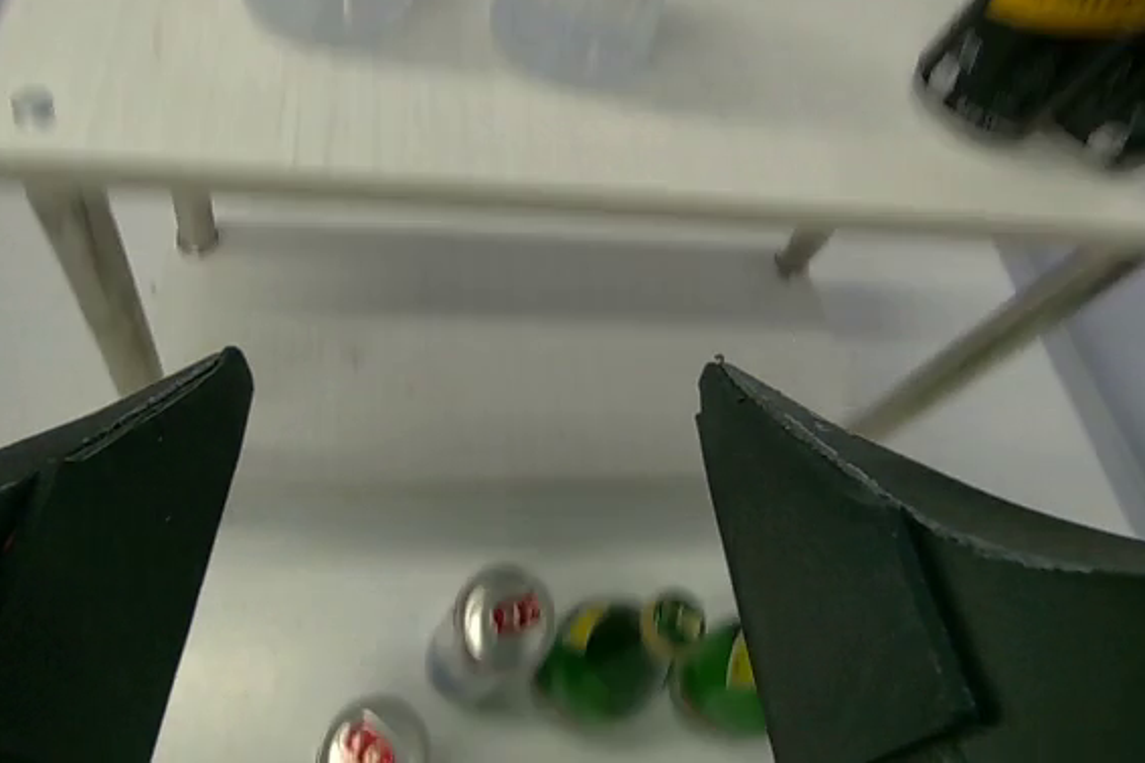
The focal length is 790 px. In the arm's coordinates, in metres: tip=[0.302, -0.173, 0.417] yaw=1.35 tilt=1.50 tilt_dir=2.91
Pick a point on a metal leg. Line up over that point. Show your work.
Metal leg: pixel (75, 217)
Spot straight below the gripper: (339, 691)
Gap right in the image ≈ -0.125 m
Gap up in the image ≈ 0.106 m
Image right, in the arm's axes = (cos(yaw), sin(yaw)) = (cos(1.35), sin(1.35)) = (0.219, 0.976)
Image up, in the arm's axes = (-sin(yaw), cos(yaw)) = (-0.976, 0.219)
Move = gap right × image right + gap up × image up = -0.125 × (0.219, 0.976) + 0.106 × (-0.976, 0.219) = (-0.131, -0.099) m
New position = tip + move = (0.302, -0.173) + (-0.131, -0.099) = (0.171, -0.272) m
Length of the move = √((-0.131)² + (-0.099)²) = 0.164 m
Already lined up (within 0.02 m)? 0.164 ≥ 0.02, so no
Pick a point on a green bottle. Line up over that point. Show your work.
Green bottle: pixel (715, 691)
Spot straight below the gripper: (339, 691)
Gap right in the image ≈ 0.206 m
Gap up in the image ≈ -0.001 m
Image right, in the arm's axes = (cos(yaw), sin(yaw)) = (cos(1.35), sin(1.35)) = (0.219, 0.976)
Image up, in the arm's axes = (-sin(yaw), cos(yaw)) = (-0.976, 0.219)
Move = gap right × image right + gap up × image up = 0.206 × (0.219, 0.976) + (-0.001) × (-0.976, 0.219) = (0.046, 0.201) m
New position = tip + move = (0.302, -0.173) + (0.046, 0.201) = (0.348, 0.028) m
Length of the move = √(0.046² + 0.201²) = 0.206 m
Already lined up (within 0.02 m)? 0.206 ≥ 0.02, so no
